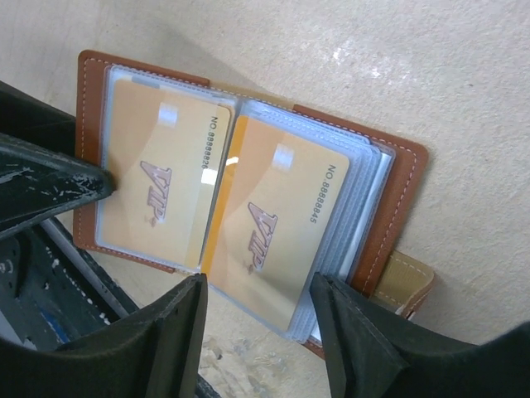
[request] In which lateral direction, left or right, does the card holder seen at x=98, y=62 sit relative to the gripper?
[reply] Left
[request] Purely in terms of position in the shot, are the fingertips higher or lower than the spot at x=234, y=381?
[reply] Higher
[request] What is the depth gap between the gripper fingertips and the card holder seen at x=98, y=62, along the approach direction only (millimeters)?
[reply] About 69 mm
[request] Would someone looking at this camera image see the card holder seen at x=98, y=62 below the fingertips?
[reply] No
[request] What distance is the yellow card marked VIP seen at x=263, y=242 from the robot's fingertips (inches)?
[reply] About 0.5 in
